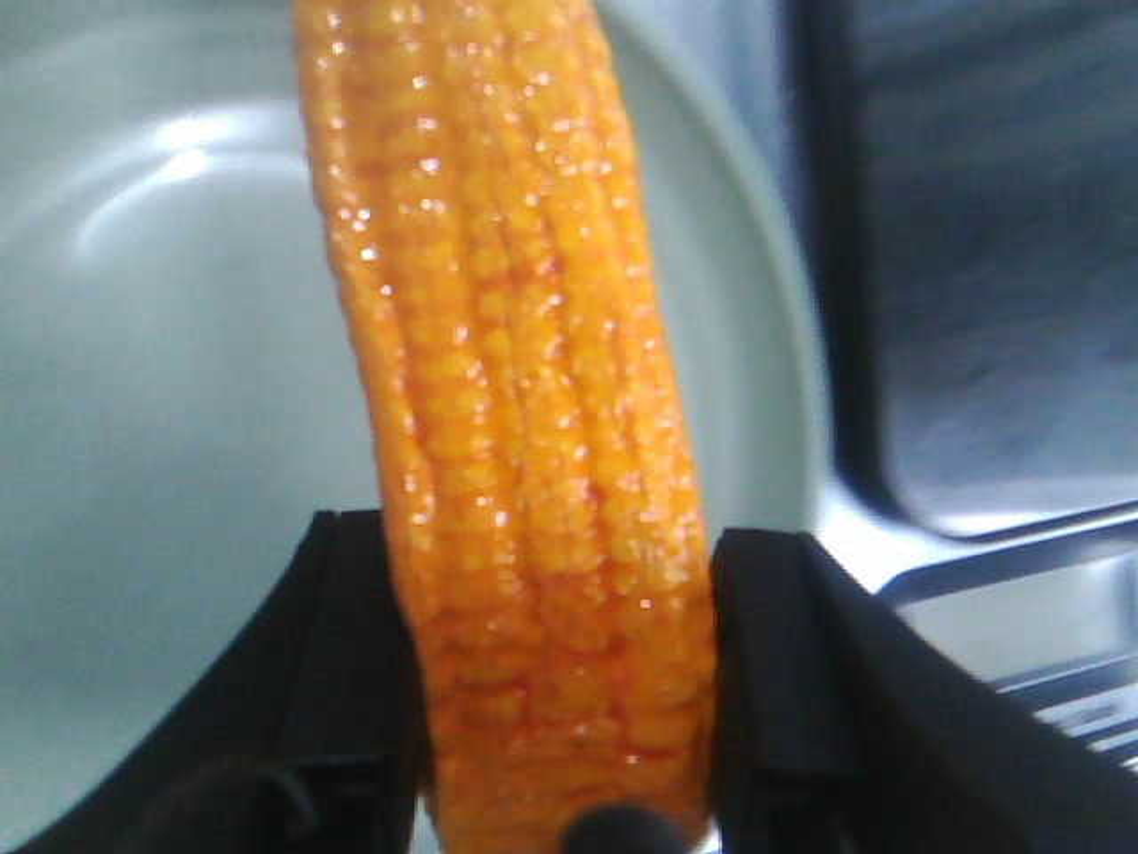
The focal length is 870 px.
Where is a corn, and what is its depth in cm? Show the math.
Pixel: (472, 152)
Opposite edges: (375, 442), (674, 386)
Apparent span = √((674 − 375)² + (442 − 386)²) = 304 px
True span ≈ 3.3 cm
Depth = focal length × true span ÷ apparent span = 870 × 3.3 ÷ 304 = 9.4 cm
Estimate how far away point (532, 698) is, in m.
0.091
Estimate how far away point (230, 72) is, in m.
0.166
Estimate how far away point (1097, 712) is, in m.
0.190
